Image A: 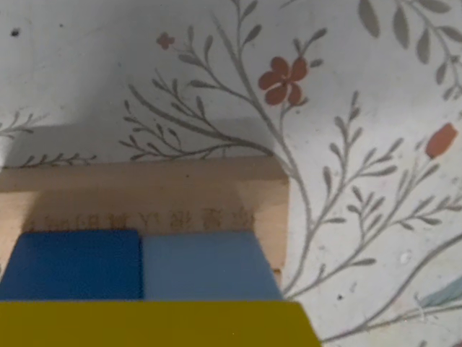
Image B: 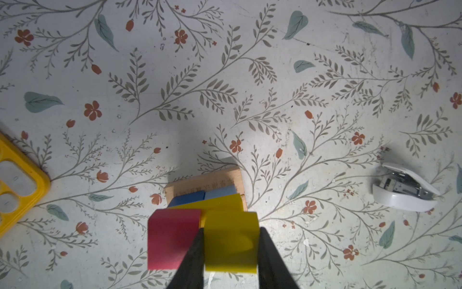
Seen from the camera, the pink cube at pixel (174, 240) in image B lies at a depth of 0.096 meters.
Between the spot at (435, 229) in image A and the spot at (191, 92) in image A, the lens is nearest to the spot at (191, 92) in image A.
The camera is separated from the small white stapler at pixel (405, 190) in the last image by 0.170 meters.
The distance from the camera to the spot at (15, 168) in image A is 0.124 meters.
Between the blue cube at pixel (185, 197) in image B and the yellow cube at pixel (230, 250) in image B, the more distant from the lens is the blue cube.
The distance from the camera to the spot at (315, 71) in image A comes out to 0.131 meters.
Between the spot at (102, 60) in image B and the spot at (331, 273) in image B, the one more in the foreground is the spot at (102, 60) in image B.
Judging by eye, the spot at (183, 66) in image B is 0.161 meters from the camera.
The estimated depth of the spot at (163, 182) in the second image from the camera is 0.167 meters.
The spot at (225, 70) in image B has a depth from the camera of 0.165 meters.
